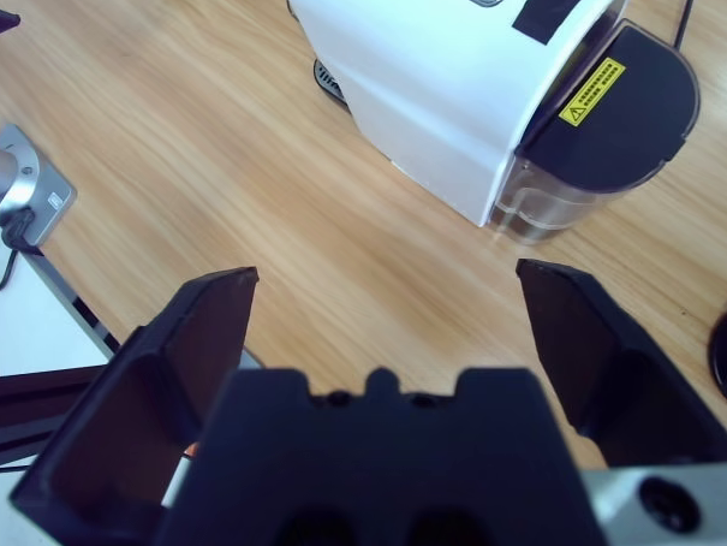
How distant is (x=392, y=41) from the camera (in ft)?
0.70

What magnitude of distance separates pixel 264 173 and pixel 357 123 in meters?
0.13

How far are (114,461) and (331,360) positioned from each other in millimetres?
330

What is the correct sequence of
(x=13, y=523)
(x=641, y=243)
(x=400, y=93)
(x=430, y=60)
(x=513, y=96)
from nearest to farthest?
(x=513, y=96), (x=430, y=60), (x=400, y=93), (x=641, y=243), (x=13, y=523)

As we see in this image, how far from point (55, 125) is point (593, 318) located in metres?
0.70

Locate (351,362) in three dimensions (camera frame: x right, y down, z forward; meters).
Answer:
(-0.013, 0.097, 0.383)

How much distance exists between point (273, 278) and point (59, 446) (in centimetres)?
36.6

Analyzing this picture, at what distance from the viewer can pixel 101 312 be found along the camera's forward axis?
46.5 centimetres

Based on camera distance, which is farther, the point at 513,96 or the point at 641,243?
the point at 641,243

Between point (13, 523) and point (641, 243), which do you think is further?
point (13, 523)

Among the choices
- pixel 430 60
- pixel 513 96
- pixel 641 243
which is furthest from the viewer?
pixel 641 243

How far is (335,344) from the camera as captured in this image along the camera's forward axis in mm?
390

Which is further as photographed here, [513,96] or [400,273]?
[400,273]

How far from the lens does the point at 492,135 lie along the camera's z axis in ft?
0.69

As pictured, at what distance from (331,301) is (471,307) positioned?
0.15 meters

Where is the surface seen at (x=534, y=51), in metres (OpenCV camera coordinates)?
(0.081, -0.105, 0.167)

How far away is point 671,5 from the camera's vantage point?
0.35 meters

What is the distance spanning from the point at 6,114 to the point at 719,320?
3.129 feet

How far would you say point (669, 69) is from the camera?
0.19m

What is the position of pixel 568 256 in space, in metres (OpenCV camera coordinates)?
(0.205, -0.016, 0.347)

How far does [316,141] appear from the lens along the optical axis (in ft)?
1.40

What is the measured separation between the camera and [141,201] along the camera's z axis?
1.552 feet

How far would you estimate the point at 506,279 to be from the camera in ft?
1.17
